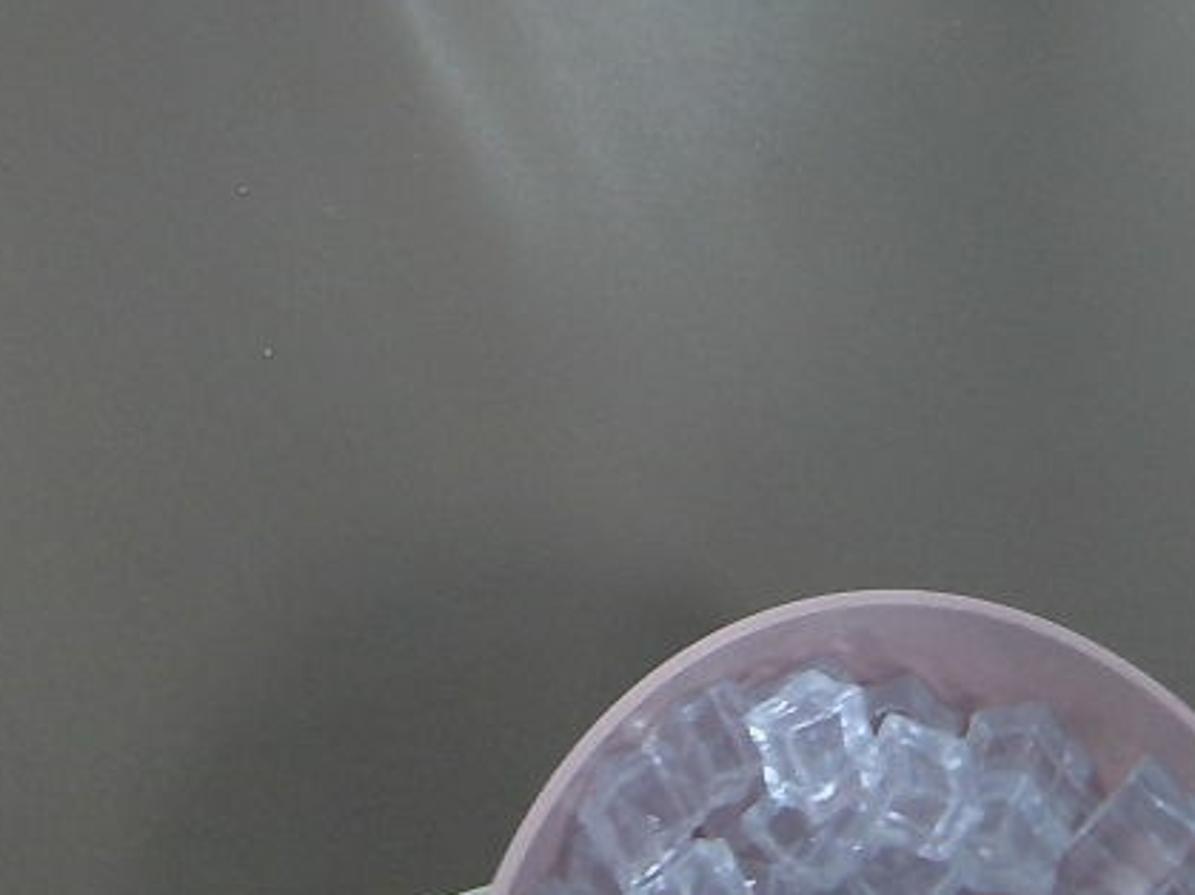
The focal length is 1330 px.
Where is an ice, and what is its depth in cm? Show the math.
Position in the image: (808, 731)
Endpoints: (795, 677), (835, 805)
Apparent size = √((835 - 795)² + (805 - 677)²) = 134 px
True size ≈ 3.2 cm
Distance from the camera = focal length · true size / apparent size = 1330 · 3.2 / 134 = 31.8 cm
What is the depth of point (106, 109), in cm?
43.6
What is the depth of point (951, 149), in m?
0.480
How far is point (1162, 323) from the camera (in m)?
0.463
